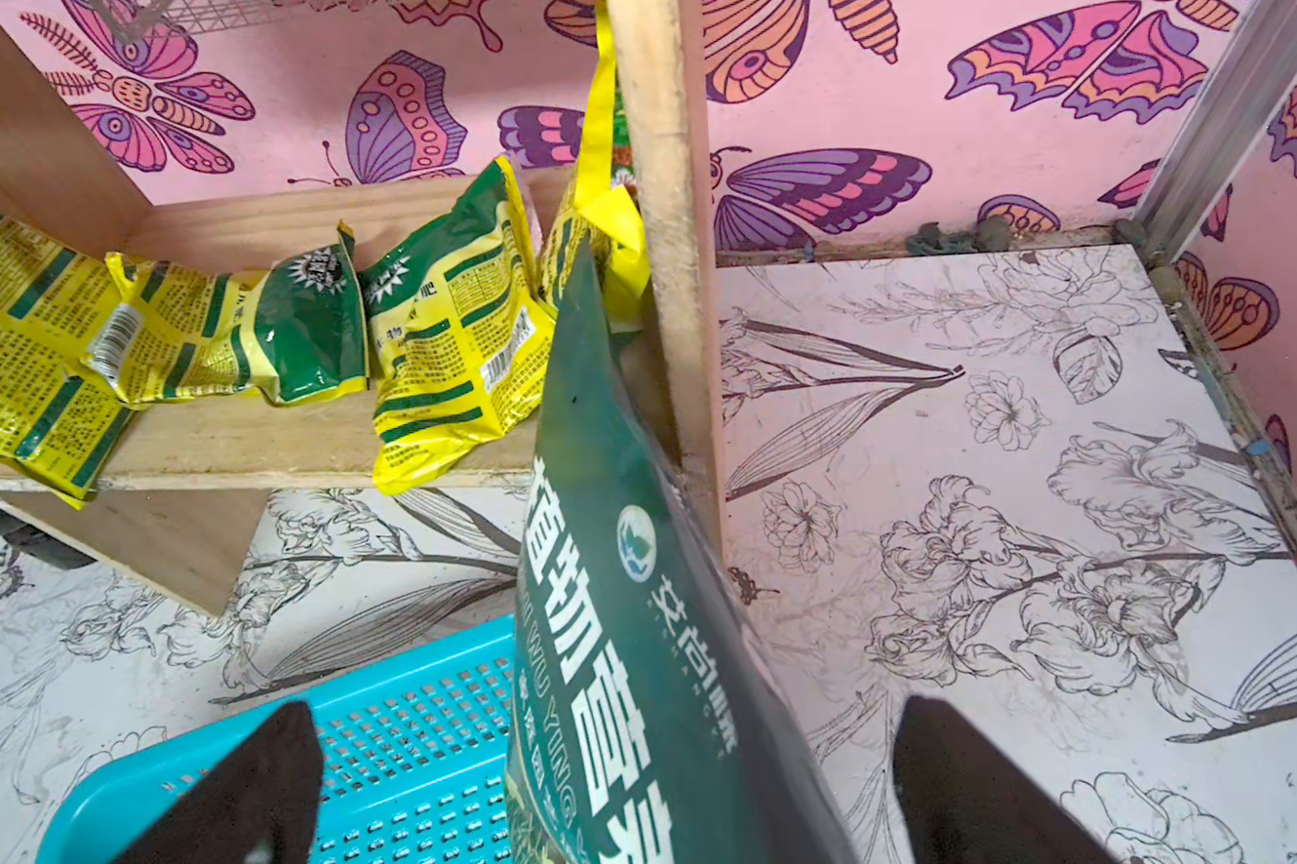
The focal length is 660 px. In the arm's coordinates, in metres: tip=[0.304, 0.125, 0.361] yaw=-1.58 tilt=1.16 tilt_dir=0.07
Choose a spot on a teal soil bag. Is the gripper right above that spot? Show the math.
Teal soil bag: pixel (684, 850)
Spot straight below the gripper: (672, 816)
Error right in the picture ≈ 0.002 m
Error up in the picture ≈ -0.006 m
Picture right, in the arm's axes = (cos(yaw), sin(yaw)) = (cos(-1.58), sin(-1.58)) = (-0.009, -1.000)
Picture up, in the arm's axes = (-sin(yaw), cos(yaw)) = (1.000, -0.009)
Move = error right · picture right + error up · picture up = 0.002 · (-0.009, -1.000) + (-0.006) · (1.000, -0.009) = (-0.006, -0.002) m
New position = tip + move = (0.304, 0.125) + (-0.006, -0.002) = (0.298, 0.123) m
Length of the move = √((-0.006)² + (-0.002)²) = 0.006 m
Lined up (within 0.02 m)? 0.006 < 0.02, so yes
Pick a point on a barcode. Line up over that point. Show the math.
Barcode: pixel (495, 371)
Spot straight below the gripper: (672, 816)
Error right in the picture ≈ -0.071 m
Error up in the picture ≈ 0.154 m
Picture right, in the arm's axes = (cos(yaw), sin(yaw)) = (cos(-1.58), sin(-1.58)) = (-0.009, -1.000)
Picture up, in the arm's axes = (-sin(yaw), cos(yaw)) = (1.000, -0.009)
Move = error right · picture right + error up · picture up = -0.071 · (-0.009, -1.000) + 0.154 · (1.000, -0.009) = (0.155, 0.070) m
New position = tip + move = (0.304, 0.125) + (0.155, 0.070) = (0.459, 0.195) m
Length of the move = √(0.155² + 0.070²) = 0.170 m
Lined up to begin with (within 0.02 m)? 0.170 ≥ 0.02, so no
